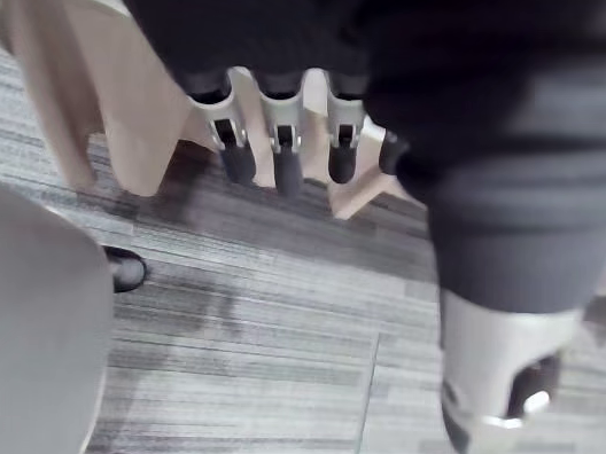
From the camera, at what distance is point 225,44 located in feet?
0.24

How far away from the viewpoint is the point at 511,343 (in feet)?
0.21

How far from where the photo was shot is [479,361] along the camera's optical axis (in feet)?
0.23

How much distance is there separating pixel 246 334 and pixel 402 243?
1.243ft

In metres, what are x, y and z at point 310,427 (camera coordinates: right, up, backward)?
(0.015, -0.373, -0.632)

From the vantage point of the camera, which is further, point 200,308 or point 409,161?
point 200,308

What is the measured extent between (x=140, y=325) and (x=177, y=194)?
0.22 metres

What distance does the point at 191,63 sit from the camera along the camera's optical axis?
0.08 meters

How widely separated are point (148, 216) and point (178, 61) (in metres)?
0.55

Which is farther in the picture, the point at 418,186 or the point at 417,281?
the point at 417,281

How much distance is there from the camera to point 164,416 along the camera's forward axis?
1.826 ft

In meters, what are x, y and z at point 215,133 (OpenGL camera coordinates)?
(-0.034, 0.037, -0.140)

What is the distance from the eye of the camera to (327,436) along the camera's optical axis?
642mm

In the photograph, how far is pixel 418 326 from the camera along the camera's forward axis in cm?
74.1

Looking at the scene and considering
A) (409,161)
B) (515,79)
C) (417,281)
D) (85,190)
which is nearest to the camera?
(515,79)

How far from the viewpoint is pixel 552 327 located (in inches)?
2.45

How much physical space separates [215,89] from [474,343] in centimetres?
9.6

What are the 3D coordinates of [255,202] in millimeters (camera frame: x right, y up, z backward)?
(-85, 45, -639)

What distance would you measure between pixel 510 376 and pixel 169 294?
0.58m

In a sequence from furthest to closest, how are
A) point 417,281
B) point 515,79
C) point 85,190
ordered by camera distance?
1. point 417,281
2. point 85,190
3. point 515,79

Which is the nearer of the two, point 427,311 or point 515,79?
point 515,79

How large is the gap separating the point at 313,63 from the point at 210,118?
0.07 m

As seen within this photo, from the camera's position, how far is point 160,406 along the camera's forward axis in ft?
1.82
